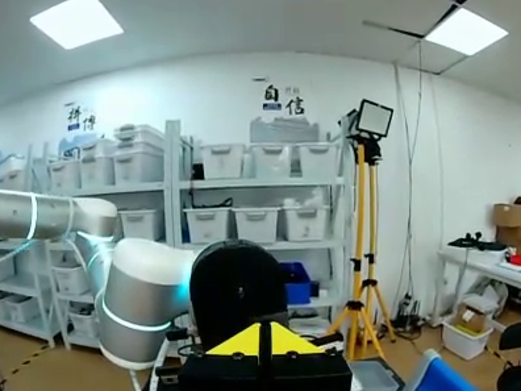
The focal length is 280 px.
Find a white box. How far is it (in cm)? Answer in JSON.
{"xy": [254, 221], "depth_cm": 172.5}
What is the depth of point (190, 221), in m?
1.73
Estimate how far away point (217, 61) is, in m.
2.21
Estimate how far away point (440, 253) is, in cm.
214.0
